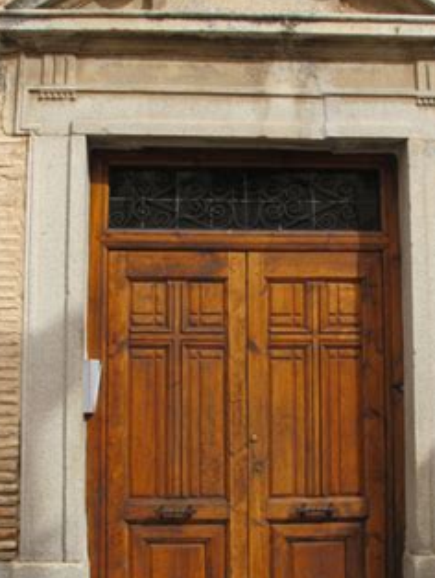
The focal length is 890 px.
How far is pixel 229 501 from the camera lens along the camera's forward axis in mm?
4436

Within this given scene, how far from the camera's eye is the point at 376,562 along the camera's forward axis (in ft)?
14.6

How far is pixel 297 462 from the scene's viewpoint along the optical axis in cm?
448

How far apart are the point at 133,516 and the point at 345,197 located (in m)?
1.97

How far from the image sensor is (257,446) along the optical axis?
14.7ft

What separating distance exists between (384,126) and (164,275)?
134cm

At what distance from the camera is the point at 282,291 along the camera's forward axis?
4.59 m

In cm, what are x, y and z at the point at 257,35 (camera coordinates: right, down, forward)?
(20, -126, 451)

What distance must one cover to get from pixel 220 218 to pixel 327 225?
56cm

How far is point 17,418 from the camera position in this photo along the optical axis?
4.30 m

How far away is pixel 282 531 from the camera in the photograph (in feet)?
14.6

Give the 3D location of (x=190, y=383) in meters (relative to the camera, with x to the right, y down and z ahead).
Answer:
(-0.13, 0.48, 4.52)

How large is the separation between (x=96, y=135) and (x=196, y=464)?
1717 mm

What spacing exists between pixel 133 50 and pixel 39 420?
1.90 m

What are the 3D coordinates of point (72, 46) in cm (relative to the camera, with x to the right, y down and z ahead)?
(-72, -120, 454)

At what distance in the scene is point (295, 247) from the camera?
4613mm

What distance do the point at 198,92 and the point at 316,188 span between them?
79 cm

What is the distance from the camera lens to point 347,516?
4461 mm
